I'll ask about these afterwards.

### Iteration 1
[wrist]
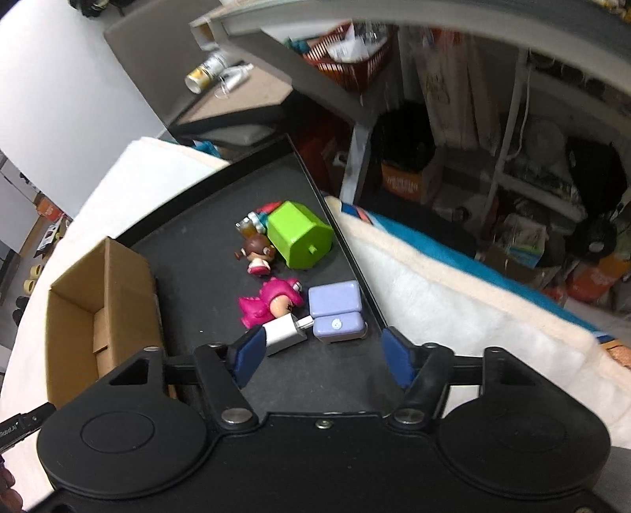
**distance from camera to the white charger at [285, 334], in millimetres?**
Approx. 245 millimetres.


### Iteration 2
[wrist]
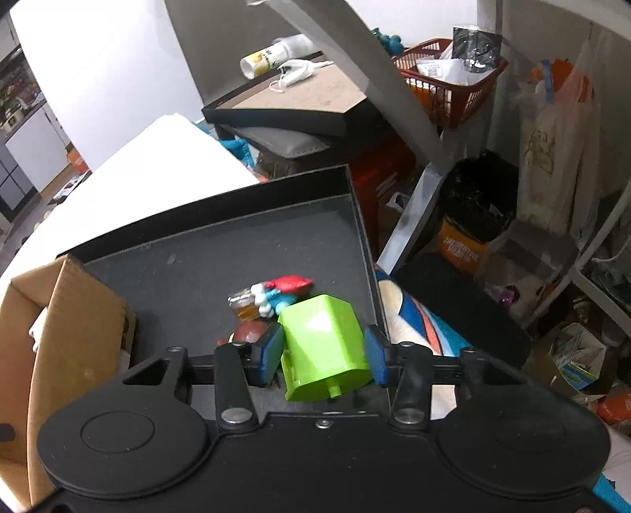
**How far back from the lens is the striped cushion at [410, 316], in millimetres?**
Approx. 200 millimetres.

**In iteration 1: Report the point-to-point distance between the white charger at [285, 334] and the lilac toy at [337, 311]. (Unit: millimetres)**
Approx. 50 millimetres.

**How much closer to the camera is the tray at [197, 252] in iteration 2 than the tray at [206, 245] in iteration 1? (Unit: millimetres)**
92 millimetres.

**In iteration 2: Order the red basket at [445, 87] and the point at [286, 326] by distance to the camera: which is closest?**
The point at [286, 326].

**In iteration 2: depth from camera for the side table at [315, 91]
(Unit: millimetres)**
Approx. 490 millimetres.

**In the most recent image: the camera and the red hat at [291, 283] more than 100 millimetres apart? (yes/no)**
Yes.

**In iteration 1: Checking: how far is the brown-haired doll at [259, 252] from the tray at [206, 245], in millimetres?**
Approx. 102 millimetres.

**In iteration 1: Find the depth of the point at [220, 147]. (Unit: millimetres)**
Approx. 533 millimetres.

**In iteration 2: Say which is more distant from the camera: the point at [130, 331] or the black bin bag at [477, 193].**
The black bin bag at [477, 193].

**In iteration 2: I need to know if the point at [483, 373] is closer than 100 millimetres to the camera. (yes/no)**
Yes.

